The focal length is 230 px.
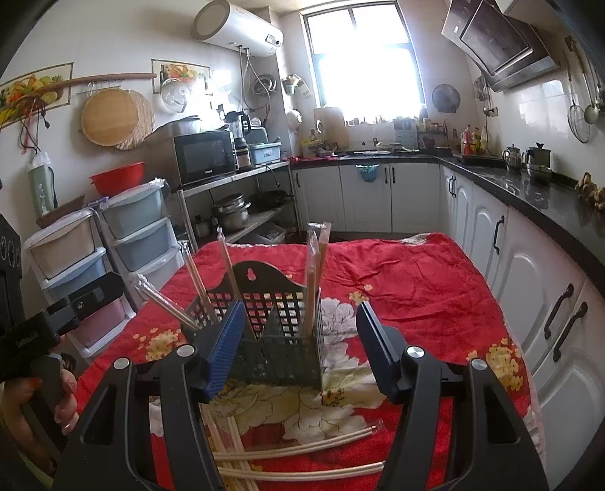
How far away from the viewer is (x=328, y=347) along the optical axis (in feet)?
1.102

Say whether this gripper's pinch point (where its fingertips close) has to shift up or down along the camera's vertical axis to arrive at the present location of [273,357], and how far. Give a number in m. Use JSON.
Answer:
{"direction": "down", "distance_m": 0.093}

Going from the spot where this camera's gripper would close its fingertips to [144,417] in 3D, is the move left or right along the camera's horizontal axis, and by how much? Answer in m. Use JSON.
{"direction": "left", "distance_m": 0.055}

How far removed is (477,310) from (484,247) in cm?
54.7

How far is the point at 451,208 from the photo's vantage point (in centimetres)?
122.9

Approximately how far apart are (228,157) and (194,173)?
260 millimetres

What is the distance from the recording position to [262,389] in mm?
264

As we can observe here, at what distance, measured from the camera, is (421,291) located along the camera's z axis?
0.397 meters

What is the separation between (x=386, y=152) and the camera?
1.830 meters

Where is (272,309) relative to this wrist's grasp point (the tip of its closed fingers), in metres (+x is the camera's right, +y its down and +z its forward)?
(-0.037, 0.041, 0.162)

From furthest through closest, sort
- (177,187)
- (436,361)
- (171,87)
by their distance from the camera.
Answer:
(171,87)
(177,187)
(436,361)

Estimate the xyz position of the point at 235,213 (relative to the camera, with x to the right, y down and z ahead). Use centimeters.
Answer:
(-39.6, -21.4, 138.2)

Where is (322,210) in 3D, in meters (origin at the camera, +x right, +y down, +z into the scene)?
(0.199, -0.341, 2.028)

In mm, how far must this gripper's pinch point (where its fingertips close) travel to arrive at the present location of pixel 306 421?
196

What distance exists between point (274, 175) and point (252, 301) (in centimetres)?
187.7

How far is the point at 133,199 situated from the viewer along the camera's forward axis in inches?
29.71

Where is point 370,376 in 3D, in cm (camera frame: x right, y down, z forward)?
(9.2, 16.8, 26.1)

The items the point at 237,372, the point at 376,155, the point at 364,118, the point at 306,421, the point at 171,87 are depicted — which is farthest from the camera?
the point at 364,118

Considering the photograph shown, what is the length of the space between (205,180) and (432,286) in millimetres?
1137

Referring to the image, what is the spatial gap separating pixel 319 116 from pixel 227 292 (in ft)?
7.689

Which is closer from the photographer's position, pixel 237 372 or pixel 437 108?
pixel 237 372

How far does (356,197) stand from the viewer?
185.7 centimetres

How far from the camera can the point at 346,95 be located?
80.34 inches

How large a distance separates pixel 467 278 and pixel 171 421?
516 millimetres

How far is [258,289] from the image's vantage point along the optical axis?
301 mm

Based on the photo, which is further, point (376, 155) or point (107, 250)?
point (376, 155)

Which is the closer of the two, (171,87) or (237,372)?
(237,372)
